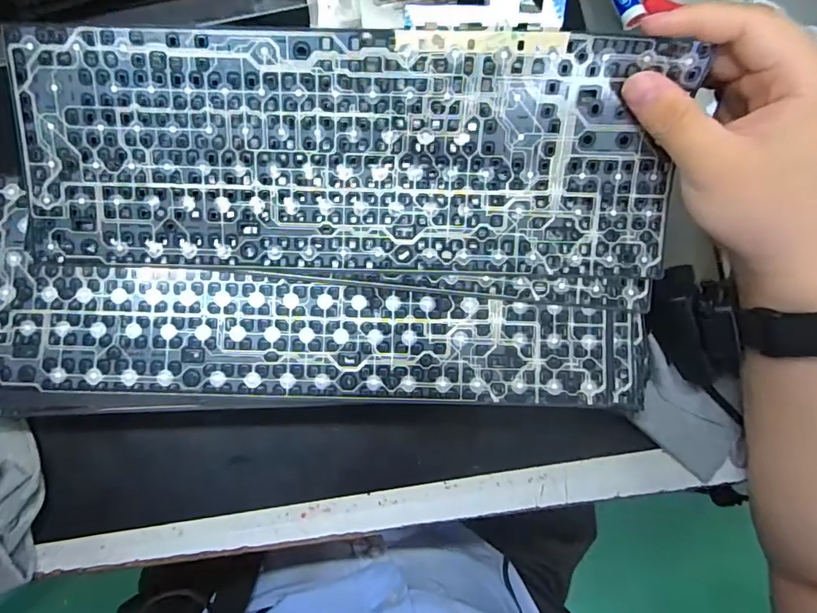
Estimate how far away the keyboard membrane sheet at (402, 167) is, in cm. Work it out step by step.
Opposite edges: (9, 78), (701, 87)
Actual size ≈ 36.1 cm
Apparent size = sqrt((701 - 9)^2 + (87 - 78)^2) = 692 px
Focal length ≈ 480 px
Depth = focal length * actual size / apparent size = 480 * 36.1 / 692 = 25.0 cm
